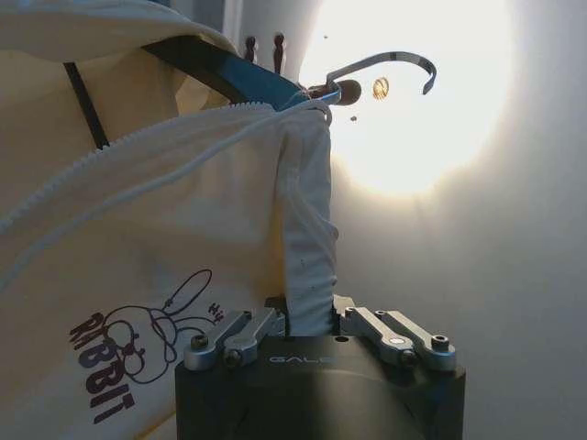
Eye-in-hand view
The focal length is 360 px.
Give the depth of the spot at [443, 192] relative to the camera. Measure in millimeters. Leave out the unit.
978
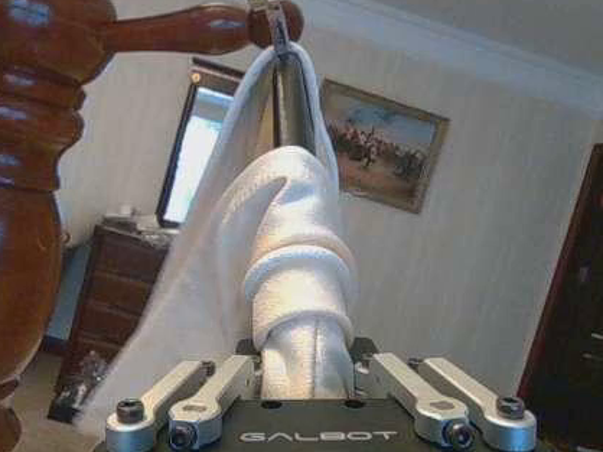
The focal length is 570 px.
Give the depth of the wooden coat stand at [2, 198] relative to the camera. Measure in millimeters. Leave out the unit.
325
